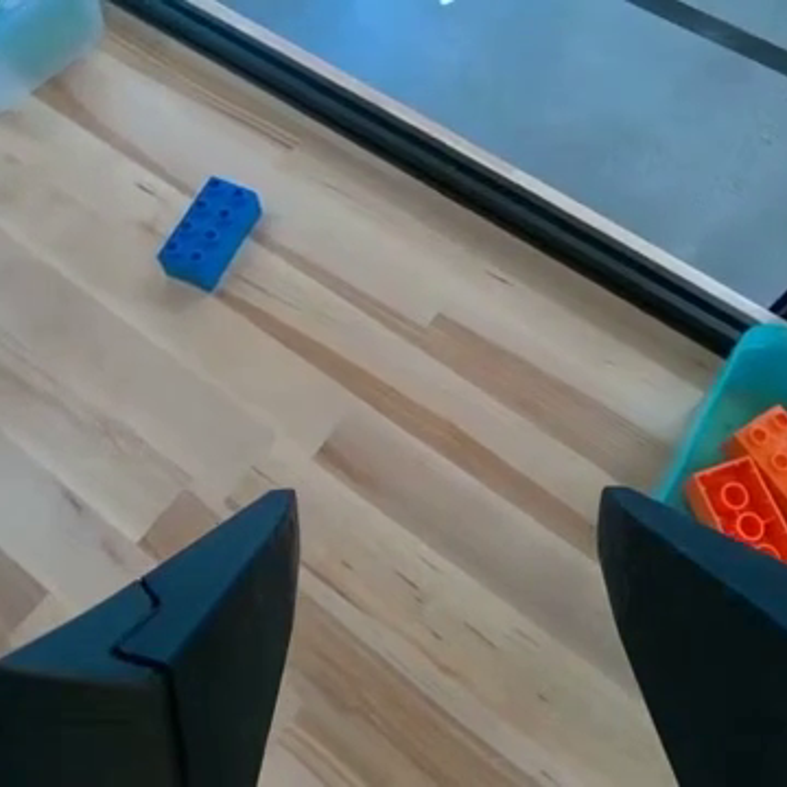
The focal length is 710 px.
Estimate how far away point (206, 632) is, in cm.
6.6
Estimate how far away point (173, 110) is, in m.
0.485
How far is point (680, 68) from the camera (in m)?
1.608
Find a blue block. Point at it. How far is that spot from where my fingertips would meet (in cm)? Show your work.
Where the fingertips would meet: at (459, 515), depth ~ 10.9 cm
Blue block: at (224, 215), depth ~ 42.4 cm
Forward = object depth - fingertip depth = 42.4 - 10.9 = 31.5 cm
Right of the fingertips ~ -11.0 cm
Down from the fingertips ~ -12.6 cm
Total distance = sqrt(forward**2 + right**2 + down**2) = sqrt(31.5**2 + (-11.0)**2 + (-12.6)**2) = 35.7 cm
